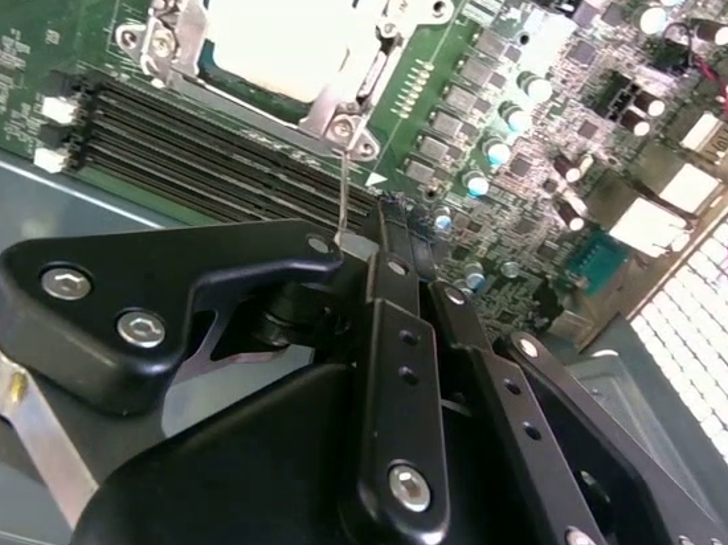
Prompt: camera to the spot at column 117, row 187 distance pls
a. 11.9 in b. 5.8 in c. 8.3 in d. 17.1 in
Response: c. 8.3 in

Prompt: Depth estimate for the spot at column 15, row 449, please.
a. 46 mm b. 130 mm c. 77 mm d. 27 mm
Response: c. 77 mm

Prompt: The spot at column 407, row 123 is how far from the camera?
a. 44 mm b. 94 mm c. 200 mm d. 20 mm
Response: c. 200 mm

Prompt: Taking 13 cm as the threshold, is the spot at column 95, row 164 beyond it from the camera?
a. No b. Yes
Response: b. Yes

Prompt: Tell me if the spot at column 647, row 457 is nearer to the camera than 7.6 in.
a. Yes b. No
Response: a. Yes

